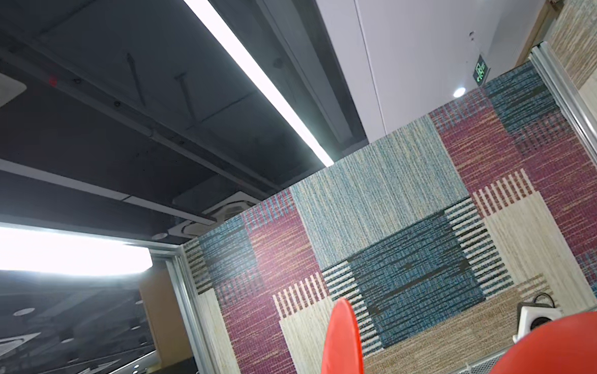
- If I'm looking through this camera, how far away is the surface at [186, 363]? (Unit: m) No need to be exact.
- About 0.96 m
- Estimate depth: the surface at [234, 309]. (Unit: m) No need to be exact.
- About 0.87 m
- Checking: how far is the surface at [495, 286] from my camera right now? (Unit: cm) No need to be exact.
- About 69 cm
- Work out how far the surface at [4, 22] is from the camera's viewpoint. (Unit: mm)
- About 1859 mm
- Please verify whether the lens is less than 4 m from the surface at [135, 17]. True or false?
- True
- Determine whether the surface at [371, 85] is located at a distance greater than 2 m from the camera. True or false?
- True
